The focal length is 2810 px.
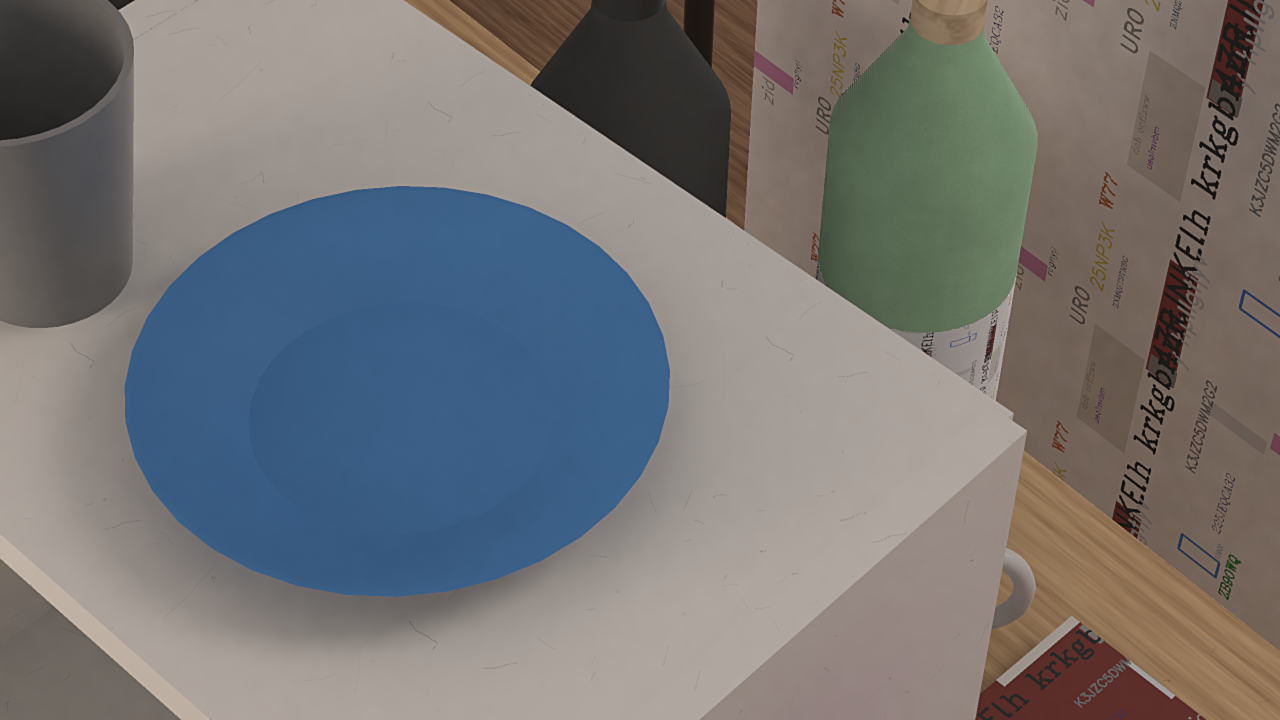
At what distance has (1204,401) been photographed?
1.722 meters

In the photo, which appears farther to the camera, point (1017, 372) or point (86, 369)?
point (1017, 372)

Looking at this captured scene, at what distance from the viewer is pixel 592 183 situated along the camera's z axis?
3.484 feet

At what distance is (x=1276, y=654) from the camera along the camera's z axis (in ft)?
4.246

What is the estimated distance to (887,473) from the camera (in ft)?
3.182

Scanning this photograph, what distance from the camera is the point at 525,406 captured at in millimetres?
983

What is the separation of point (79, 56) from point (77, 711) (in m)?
0.365

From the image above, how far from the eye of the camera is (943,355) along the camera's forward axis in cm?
122.8

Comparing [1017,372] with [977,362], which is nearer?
[977,362]

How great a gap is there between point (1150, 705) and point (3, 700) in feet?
1.672

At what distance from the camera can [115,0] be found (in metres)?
1.597

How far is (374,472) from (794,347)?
15.9cm

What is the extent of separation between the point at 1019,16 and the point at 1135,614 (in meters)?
0.484

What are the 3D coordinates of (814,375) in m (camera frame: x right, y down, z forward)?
(0.062, 0.006, 0.999)

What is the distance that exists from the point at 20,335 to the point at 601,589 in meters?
0.237

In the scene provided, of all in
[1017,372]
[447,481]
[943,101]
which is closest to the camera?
[447,481]

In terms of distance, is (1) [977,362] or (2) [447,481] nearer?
(2) [447,481]

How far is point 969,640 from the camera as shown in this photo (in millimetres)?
1058

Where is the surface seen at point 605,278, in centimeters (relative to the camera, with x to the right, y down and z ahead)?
(-1.2, -2.9, 100.1)

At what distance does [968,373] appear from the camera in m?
1.245

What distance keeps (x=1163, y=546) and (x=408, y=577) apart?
39.85 inches

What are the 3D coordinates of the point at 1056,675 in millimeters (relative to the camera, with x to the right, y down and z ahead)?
(187, 142, 1261)

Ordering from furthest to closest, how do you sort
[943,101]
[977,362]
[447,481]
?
[977,362], [943,101], [447,481]
